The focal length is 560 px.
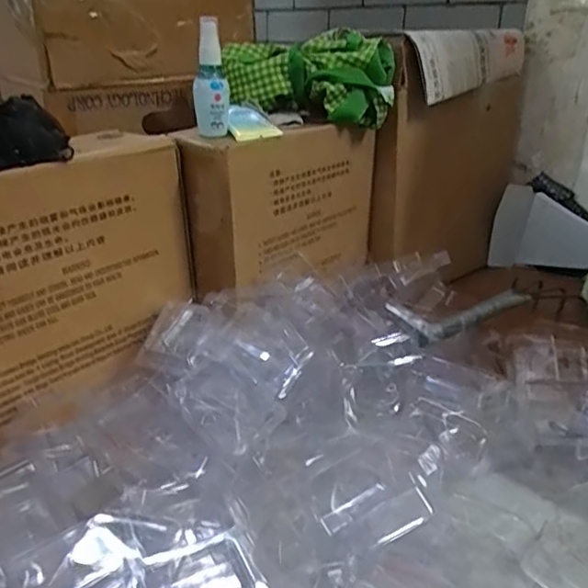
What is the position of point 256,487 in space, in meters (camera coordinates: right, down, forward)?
(-0.033, 0.169, 0.491)

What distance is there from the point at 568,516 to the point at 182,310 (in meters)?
0.444

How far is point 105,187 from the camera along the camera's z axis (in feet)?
1.851

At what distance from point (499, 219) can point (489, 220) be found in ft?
0.076

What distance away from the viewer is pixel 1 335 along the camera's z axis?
527mm

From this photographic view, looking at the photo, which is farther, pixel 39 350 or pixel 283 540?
pixel 39 350

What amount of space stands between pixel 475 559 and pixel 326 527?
119 mm

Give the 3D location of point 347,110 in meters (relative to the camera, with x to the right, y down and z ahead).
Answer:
(0.068, -0.230, 0.707)

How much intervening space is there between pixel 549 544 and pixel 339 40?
2.003 ft

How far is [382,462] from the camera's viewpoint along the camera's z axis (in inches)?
20.92

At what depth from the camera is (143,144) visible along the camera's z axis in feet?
1.994

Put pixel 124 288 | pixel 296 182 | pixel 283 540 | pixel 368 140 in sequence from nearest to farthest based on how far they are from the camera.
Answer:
1. pixel 283 540
2. pixel 124 288
3. pixel 296 182
4. pixel 368 140

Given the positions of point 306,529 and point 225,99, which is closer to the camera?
point 306,529

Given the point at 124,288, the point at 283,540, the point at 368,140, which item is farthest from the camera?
the point at 368,140

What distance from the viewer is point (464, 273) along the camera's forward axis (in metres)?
0.993

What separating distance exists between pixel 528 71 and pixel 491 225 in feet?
0.879

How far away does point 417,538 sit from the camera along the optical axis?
453mm

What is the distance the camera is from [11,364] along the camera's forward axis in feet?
1.785

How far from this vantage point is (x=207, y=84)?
60.4 cm

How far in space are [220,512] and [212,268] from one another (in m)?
0.297

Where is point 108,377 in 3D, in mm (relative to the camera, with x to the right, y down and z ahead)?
(-203, 91, 617)

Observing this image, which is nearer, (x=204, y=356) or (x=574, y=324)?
(x=204, y=356)

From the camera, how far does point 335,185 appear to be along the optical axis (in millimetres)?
749
